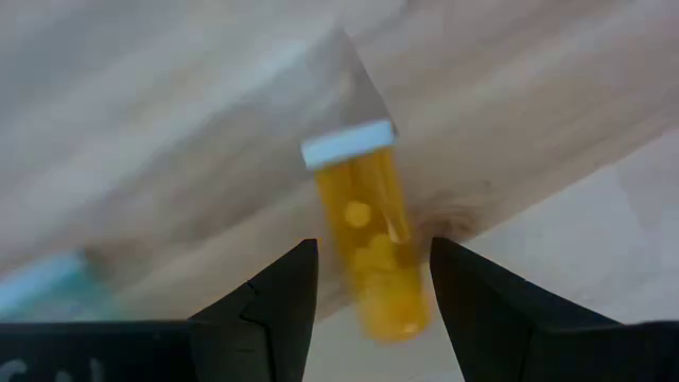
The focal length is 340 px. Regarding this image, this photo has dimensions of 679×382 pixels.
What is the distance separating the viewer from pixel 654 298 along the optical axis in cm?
12.1

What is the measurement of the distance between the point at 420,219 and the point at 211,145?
0.07 metres

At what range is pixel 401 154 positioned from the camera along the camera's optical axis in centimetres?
11.6

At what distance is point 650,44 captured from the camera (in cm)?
11.3

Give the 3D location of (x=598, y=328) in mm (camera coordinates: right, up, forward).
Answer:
(34, -18, 45)

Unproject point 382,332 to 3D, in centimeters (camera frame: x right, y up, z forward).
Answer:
(1.3, -4.7, 11.6)

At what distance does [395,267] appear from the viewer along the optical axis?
11.4cm

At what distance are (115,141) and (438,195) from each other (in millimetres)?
111

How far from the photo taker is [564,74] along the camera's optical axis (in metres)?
0.11

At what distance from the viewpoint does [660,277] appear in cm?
12.1

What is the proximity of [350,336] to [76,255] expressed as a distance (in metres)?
0.10

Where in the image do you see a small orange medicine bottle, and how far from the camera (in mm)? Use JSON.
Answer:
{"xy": [371, 255], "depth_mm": 113}

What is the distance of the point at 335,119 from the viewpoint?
114 mm

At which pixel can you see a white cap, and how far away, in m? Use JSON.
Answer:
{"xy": [347, 143], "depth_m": 0.105}

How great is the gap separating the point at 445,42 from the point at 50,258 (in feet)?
0.50

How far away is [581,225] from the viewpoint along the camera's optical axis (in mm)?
119
